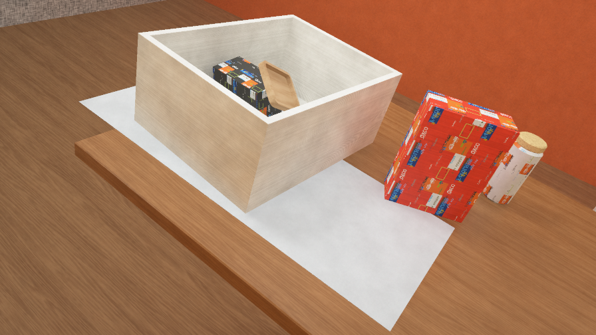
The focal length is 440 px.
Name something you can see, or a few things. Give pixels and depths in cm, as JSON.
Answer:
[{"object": "jar", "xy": [515, 168], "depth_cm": 85.6}, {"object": "tray", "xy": [278, 86], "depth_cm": 78.9}, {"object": "box", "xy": [448, 156], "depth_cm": 75.1}]

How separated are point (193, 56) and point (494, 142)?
21.83 inches

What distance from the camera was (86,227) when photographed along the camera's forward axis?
5.471 feet

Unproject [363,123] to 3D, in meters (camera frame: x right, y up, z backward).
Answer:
(0.130, 0.088, -0.871)

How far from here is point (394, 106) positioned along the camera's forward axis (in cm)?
116.5

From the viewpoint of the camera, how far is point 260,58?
982 millimetres

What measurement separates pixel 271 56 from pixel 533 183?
2.208 ft

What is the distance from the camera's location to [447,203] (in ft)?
2.643

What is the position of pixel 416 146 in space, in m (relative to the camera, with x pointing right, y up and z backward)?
(0.201, 0.036, -0.750)

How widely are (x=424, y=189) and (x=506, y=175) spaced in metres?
0.200

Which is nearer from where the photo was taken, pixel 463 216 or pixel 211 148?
pixel 211 148

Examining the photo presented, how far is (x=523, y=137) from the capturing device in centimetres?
84.1

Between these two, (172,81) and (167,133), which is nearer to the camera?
(172,81)

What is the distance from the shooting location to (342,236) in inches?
28.07

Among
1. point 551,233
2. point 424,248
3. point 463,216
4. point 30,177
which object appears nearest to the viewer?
point 424,248

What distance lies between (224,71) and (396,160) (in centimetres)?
36.6

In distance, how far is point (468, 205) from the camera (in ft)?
2.624

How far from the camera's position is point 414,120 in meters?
0.779
